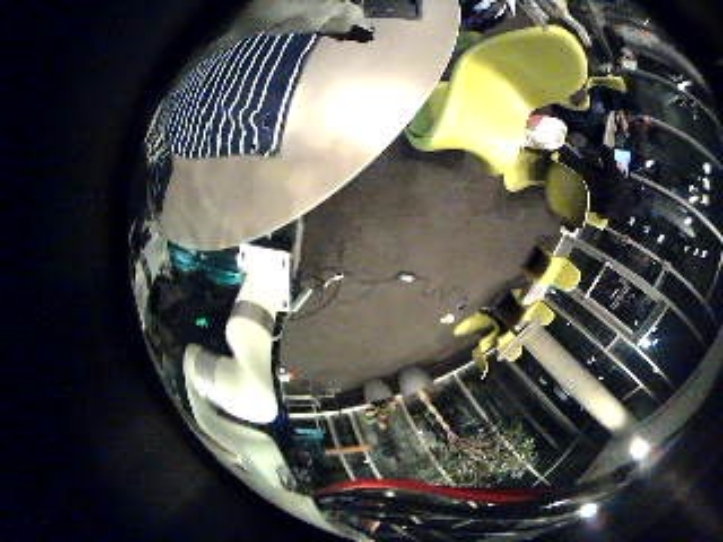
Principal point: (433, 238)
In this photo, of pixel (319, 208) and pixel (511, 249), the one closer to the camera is pixel (319, 208).
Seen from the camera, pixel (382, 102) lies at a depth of 0.23 m.
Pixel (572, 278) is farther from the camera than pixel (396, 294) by 0.57 m.
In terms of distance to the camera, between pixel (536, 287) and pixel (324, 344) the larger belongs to pixel (536, 287).
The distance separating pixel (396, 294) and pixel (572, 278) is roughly 2.46 m.
